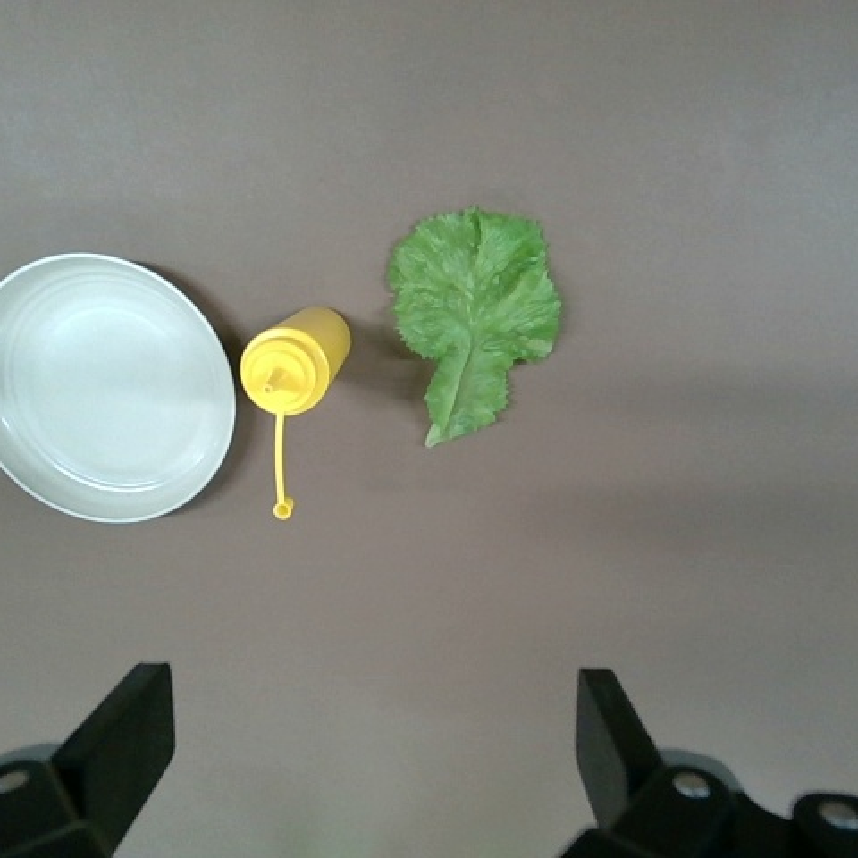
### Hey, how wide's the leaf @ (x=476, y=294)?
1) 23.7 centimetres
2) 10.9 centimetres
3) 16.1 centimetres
2)

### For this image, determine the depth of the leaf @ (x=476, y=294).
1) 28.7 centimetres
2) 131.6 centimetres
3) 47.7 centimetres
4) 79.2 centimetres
3)

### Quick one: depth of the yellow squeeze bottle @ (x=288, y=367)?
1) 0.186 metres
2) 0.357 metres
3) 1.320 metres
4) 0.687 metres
2)

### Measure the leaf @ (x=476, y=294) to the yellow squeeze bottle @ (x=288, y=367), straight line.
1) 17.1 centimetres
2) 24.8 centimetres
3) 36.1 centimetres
1)

